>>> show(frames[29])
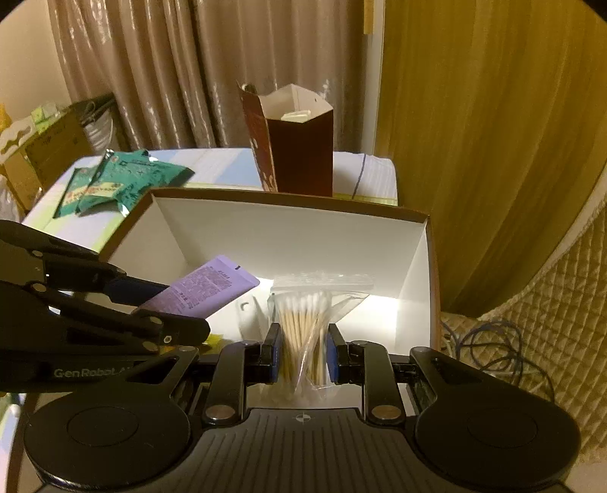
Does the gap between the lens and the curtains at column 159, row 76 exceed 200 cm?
no
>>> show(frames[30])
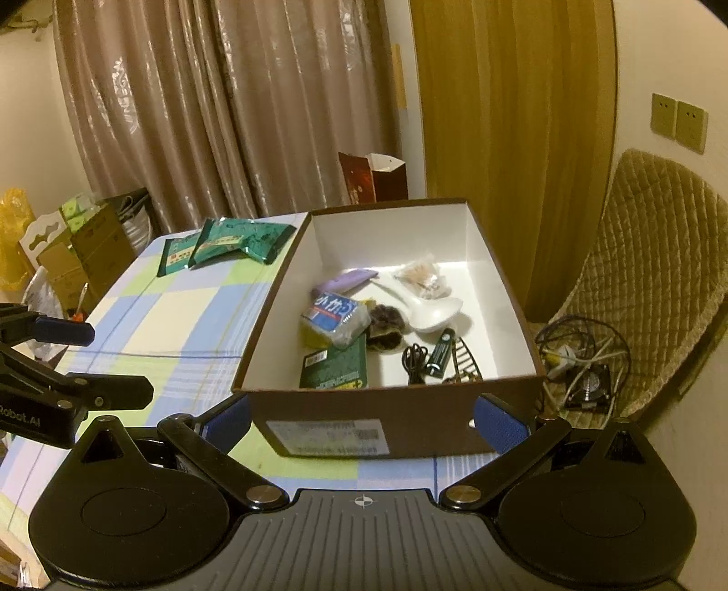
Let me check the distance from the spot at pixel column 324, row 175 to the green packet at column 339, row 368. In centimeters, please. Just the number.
137.1
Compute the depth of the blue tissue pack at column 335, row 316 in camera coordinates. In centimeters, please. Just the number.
39.3
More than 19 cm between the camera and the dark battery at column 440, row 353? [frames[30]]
yes
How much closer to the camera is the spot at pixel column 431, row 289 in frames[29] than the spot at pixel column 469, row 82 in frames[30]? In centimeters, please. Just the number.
40.6
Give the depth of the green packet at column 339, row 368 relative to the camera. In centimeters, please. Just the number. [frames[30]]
37.3
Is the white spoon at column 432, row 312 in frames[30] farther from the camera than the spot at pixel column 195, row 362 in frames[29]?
yes
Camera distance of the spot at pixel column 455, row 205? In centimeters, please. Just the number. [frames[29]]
48.5
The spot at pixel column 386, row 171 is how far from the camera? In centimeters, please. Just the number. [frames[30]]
54.9
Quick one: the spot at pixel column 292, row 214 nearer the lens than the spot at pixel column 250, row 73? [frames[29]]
yes
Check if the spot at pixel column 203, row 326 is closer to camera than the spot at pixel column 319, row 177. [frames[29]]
yes
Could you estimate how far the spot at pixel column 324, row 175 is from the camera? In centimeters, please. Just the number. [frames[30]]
152.5
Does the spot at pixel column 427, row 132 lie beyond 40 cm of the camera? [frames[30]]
yes
